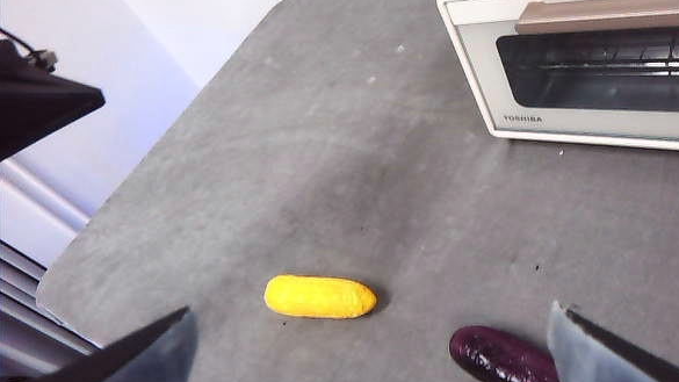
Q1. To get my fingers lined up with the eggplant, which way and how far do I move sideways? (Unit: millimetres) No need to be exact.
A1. My estimate is 92 millimetres right.

